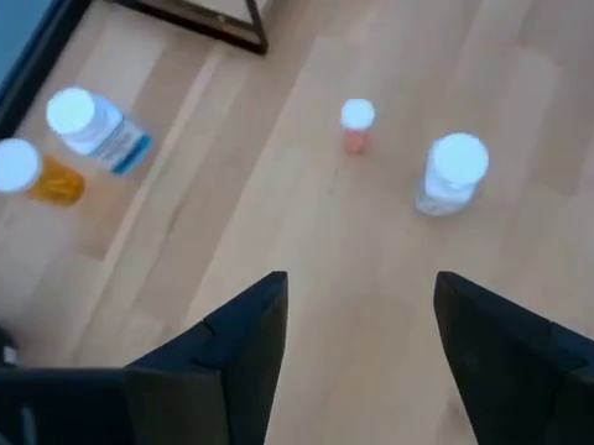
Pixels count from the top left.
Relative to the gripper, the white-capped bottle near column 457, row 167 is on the right.
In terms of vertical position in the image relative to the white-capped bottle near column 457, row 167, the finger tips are further down.
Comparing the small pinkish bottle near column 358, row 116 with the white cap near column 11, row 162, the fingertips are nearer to the small pinkish bottle.
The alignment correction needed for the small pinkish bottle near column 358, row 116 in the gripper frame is 1 inch right and 1 inch up.
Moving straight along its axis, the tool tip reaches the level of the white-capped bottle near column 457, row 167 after 7 inches.
